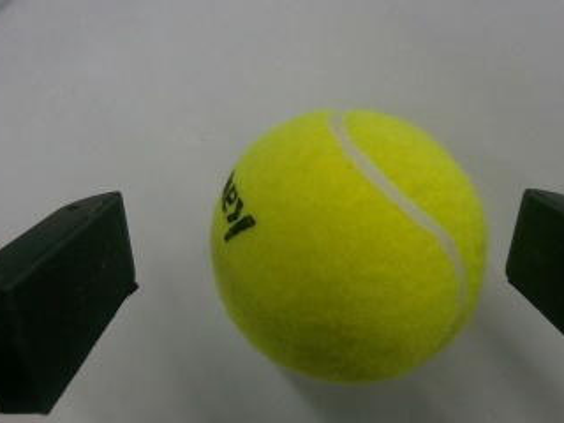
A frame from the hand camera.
measured distance the point at 177,406 to the point at 99,27 (cm) = 16
camera-to-point at 177,406 distance (cm) = 13
point-to-point distance the point at 519,312–the point at 557,110 (cm) = 7
farther from viewpoint the point at 557,110 vs the point at 99,27 = point at 99,27
greater camera distance (the point at 519,312, the point at 134,46) = point at 134,46
depth to the point at 497,208 (cm) = 13
the point at 501,173 z-depth (cm) = 13
